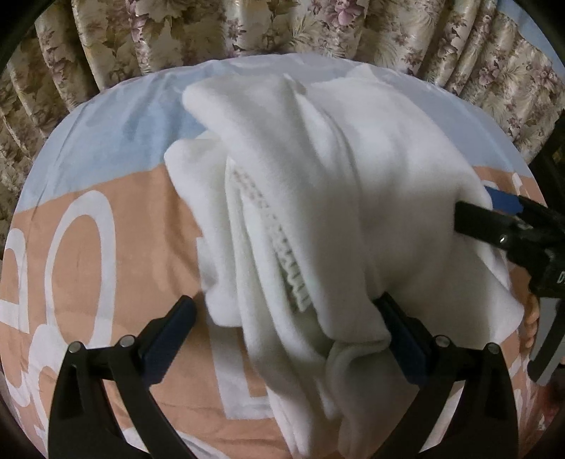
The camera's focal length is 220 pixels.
### Locate the peach-and-blue sheet with one point.
(106, 219)

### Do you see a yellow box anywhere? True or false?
false

